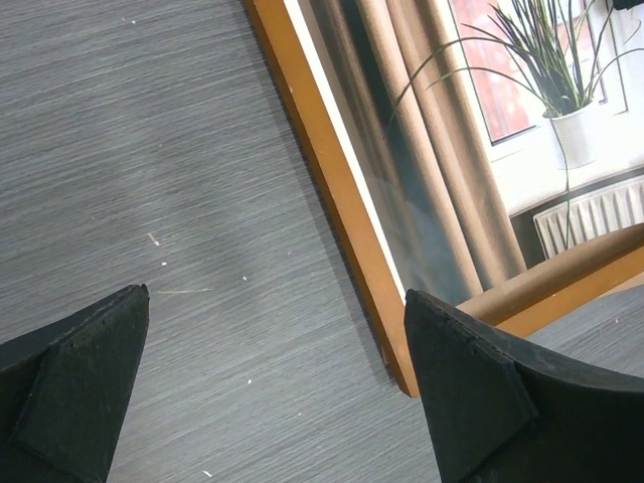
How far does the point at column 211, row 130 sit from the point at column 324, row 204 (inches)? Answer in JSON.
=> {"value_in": 3.8}
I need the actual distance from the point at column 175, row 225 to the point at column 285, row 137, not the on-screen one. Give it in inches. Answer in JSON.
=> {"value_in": 3.9}
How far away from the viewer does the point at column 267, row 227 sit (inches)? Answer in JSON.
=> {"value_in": 12.1}
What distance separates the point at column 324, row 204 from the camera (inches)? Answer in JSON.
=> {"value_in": 12.6}
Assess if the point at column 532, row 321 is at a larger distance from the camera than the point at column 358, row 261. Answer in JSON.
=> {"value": true}
